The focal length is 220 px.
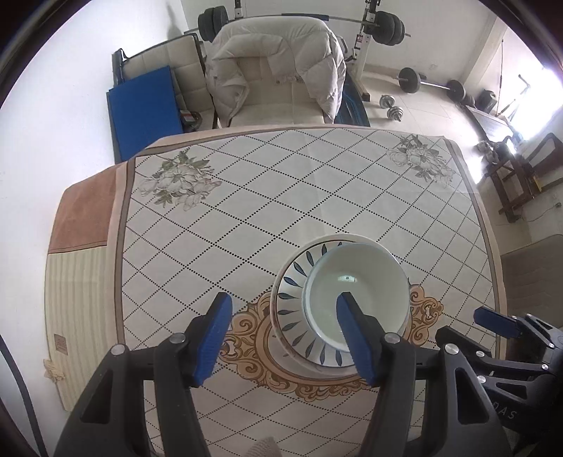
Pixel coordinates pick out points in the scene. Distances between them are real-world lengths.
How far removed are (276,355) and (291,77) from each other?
93.9 centimetres

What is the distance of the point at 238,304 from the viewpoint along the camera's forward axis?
314 millimetres

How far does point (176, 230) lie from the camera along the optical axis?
0.35m

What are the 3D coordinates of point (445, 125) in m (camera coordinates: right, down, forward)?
(1.528, -1.072, 1.385)

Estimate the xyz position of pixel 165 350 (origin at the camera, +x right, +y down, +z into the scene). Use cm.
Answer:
(-4.4, 4.2, 6.4)

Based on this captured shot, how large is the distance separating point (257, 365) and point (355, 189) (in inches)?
13.32

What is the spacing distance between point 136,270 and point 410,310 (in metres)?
0.49

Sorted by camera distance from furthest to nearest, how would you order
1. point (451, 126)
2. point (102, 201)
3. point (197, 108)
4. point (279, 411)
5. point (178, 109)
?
point (451, 126) > point (197, 108) > point (178, 109) > point (102, 201) > point (279, 411)

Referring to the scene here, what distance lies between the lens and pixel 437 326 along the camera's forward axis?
0.29 meters

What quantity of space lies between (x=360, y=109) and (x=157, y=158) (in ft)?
4.39

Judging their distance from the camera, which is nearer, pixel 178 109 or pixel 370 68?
pixel 178 109

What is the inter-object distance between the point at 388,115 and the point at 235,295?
1.70 meters

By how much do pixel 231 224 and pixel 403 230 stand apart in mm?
302

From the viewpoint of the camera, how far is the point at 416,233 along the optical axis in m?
0.34

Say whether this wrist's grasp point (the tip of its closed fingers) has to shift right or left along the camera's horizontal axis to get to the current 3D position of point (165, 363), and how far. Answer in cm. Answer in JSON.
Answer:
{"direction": "left", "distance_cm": 4.1}

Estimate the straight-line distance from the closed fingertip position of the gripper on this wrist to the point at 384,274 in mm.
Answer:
141

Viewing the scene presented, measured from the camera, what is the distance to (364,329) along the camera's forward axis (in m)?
0.09

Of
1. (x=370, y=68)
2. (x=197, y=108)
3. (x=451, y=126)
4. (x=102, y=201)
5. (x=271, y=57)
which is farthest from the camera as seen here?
(x=370, y=68)

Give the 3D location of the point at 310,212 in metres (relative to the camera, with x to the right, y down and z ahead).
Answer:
(0.046, -0.045, 0.356)

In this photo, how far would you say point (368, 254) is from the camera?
21.4 cm

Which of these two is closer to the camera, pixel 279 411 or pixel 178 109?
pixel 279 411

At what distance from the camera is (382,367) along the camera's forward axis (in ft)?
0.21

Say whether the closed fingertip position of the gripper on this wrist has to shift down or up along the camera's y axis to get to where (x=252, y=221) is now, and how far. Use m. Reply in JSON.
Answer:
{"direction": "up", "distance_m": 0.063}

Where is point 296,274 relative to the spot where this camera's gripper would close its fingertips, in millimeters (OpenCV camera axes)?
(18, 14, 165)

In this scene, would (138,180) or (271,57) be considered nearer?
(138,180)

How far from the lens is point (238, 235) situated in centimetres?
34.7

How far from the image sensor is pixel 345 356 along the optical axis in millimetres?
257
